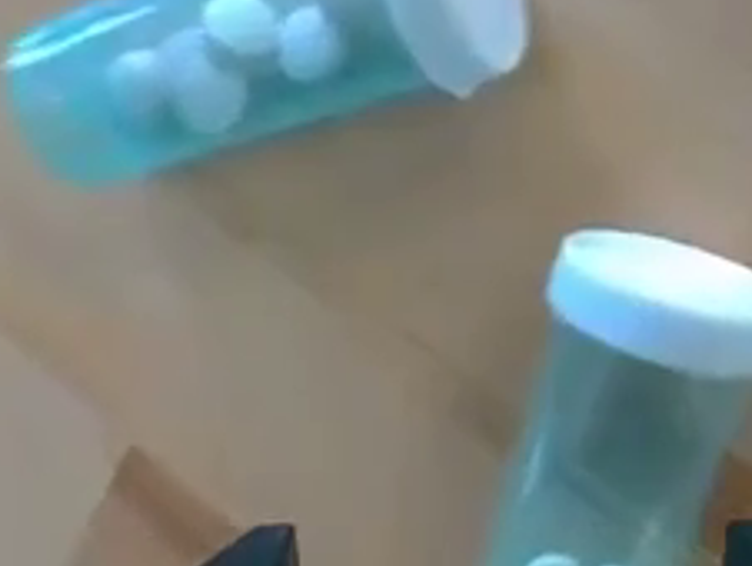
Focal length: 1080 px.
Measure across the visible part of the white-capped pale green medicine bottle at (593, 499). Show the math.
Actual size: about 2.4 cm
Endpoints: (511, 468), (694, 539)
Size in pixels = sqrt((694 - 511)^2 + (539 - 468)^2) = 196 px
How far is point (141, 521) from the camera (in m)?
0.173
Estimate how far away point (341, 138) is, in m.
0.144
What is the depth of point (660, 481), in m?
0.125
